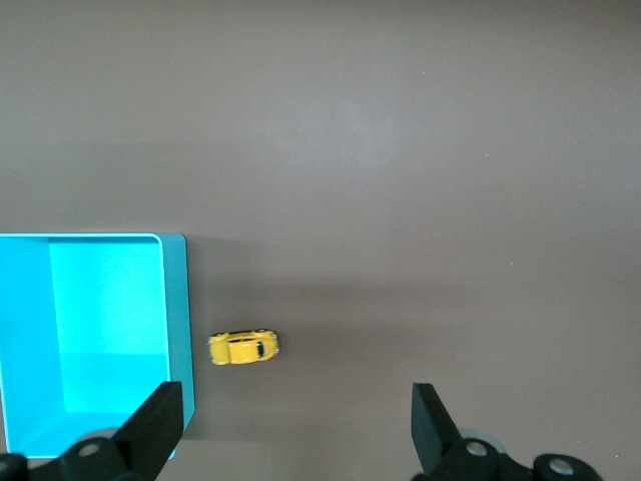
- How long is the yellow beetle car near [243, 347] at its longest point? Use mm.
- 101 mm.
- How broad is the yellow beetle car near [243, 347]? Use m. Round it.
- Looks like 0.05 m.
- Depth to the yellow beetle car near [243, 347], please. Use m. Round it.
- It's roughly 0.56 m from the lens.
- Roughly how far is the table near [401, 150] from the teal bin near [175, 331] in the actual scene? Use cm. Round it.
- About 42 cm apart.
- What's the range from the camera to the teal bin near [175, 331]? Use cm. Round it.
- The camera is 56 cm from the teal bin near [175, 331].
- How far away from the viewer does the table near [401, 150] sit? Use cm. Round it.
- Around 57 cm.
